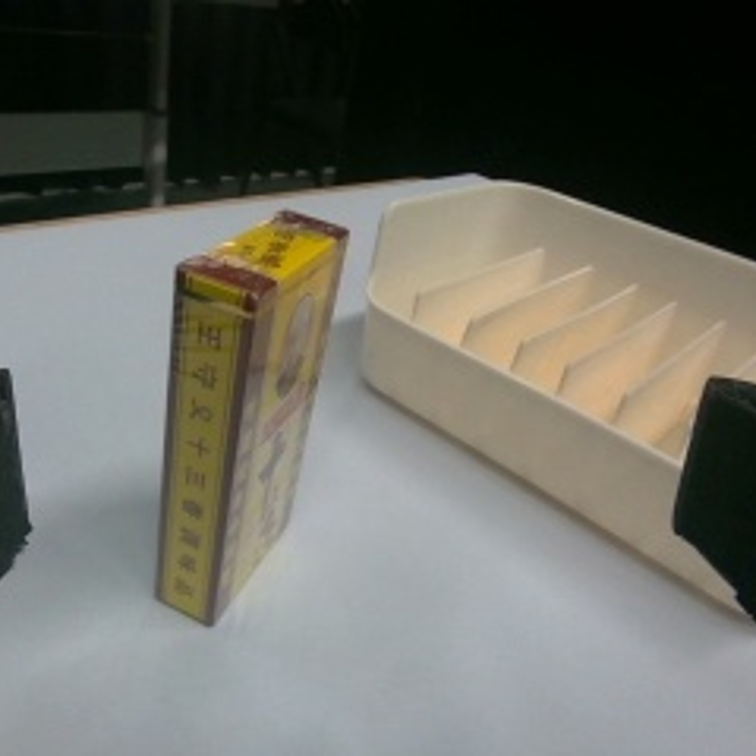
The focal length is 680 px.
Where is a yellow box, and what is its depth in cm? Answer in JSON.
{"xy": [250, 411], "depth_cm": 18.3}
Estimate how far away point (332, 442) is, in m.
0.316
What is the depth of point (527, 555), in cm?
27.1
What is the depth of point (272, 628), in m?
0.225
